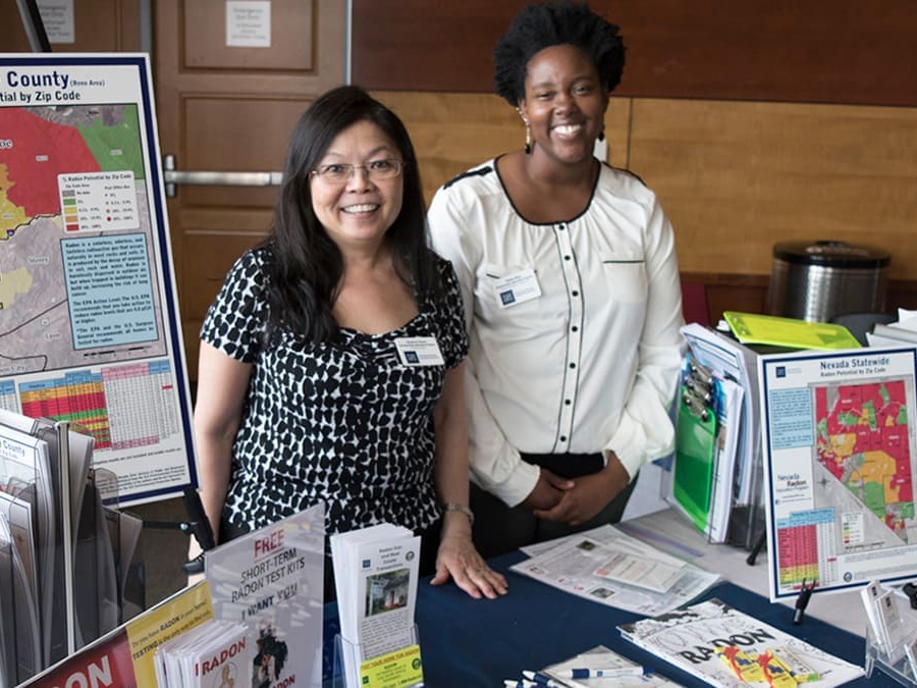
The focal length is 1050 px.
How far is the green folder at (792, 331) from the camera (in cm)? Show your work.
Edges: (728, 327), (860, 342)
True size ≈ 23.8 cm
Size in the image = √((860 - 728)² + (342 - 327)²) = 133 px
Distance = focal length · true size / size in the image = 1050 · 23.8 / 133 = 187.9 cm
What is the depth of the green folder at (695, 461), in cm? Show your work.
Edges: (713, 390), (704, 532)
True size ≈ 27.3 cm
Size in the image = √((713 - 704)² + (532 - 390)²) = 142 px
Distance = focal length · true size / size in the image = 1050 · 27.3 / 142 = 201.9 cm
